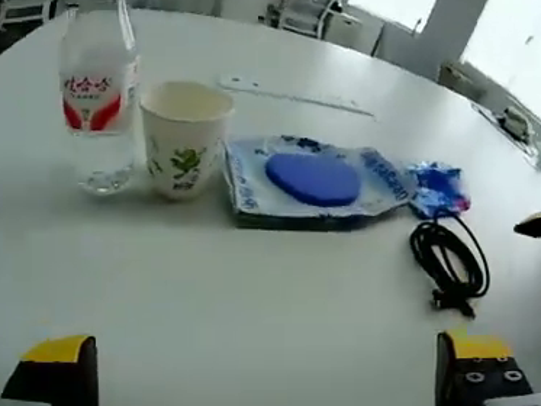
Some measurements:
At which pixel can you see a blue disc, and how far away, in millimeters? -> x=312, y=177, 309 mm
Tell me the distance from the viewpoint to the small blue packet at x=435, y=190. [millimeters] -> 378 mm
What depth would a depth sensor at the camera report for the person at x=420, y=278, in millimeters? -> This photo doesn't show any person.
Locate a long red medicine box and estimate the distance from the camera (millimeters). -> The camera can't see the long red medicine box from here.
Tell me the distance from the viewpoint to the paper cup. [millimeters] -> 202 mm
